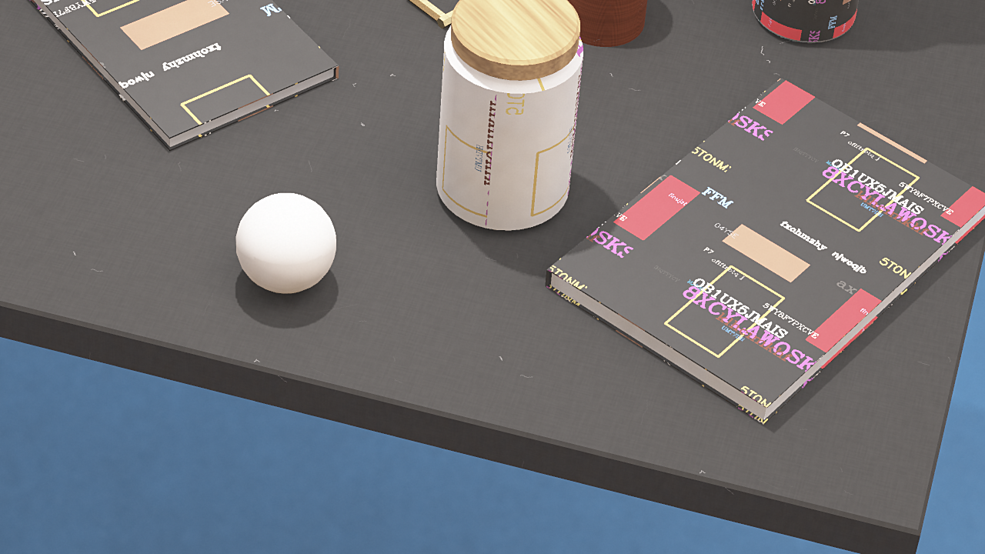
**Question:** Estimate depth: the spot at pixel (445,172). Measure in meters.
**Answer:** It's roughly 1.62 m from the lens.

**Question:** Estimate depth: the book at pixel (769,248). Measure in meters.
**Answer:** It's roughly 1.61 m from the lens.

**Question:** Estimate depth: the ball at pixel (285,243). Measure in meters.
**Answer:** It's roughly 1.54 m from the lens.

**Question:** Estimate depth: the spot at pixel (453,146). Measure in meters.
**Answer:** It's roughly 1.59 m from the lens.

